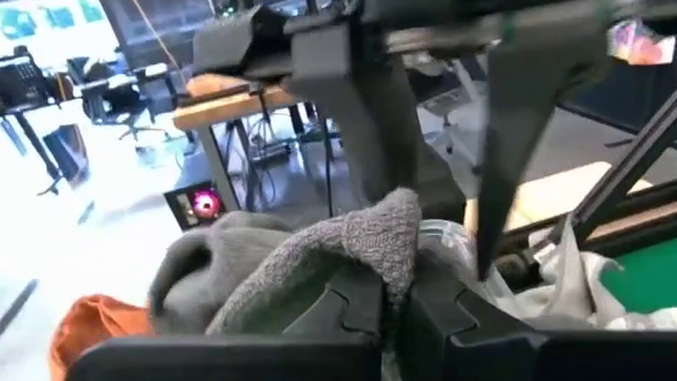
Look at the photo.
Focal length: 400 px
distance camera to the spot at (458, 358) (centimeters): 5.4
measured depth of the spot at (555, 62) (centimeters): 13.5
greater camera distance (the spot at (503, 71), the spot at (398, 270)): spot at (503, 71)
